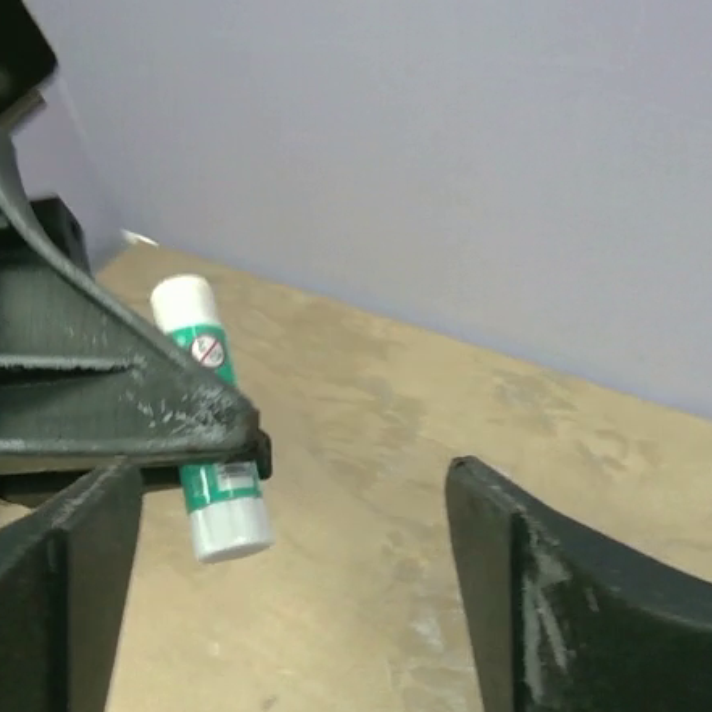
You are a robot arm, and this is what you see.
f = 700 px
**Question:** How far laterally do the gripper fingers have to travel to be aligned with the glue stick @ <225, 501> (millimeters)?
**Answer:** 16 mm to the left

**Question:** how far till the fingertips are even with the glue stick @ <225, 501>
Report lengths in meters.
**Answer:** 0.014 m

